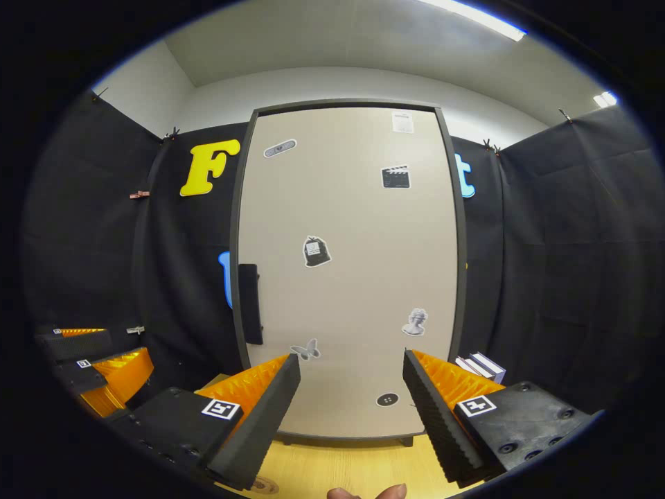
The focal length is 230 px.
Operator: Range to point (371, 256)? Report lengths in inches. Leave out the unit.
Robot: 11.7
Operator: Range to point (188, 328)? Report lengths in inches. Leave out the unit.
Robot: 29.1
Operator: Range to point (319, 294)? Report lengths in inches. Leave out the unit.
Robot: 12.0
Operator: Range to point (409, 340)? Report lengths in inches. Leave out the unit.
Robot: 11.3
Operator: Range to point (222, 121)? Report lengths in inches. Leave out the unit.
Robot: 31.8
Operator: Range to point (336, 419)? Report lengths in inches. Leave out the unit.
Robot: 11.8
